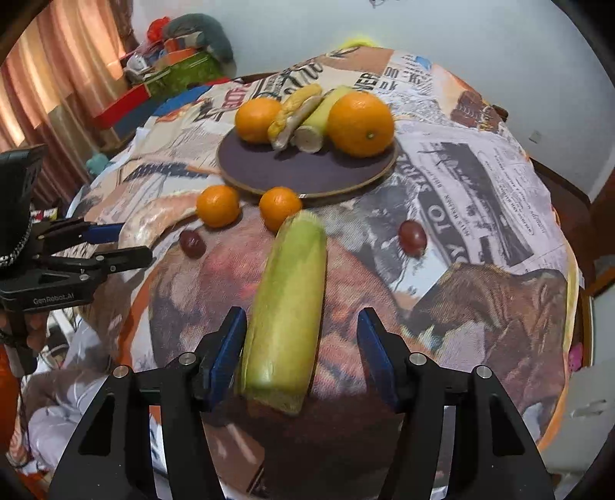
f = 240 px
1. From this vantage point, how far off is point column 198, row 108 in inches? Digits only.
13.8
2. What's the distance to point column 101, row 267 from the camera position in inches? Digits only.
4.9
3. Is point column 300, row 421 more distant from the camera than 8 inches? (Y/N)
N.
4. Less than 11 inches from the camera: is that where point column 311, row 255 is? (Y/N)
Y.
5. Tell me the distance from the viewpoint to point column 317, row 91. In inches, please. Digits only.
8.6
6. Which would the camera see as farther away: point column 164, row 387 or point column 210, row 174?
point column 210, row 174
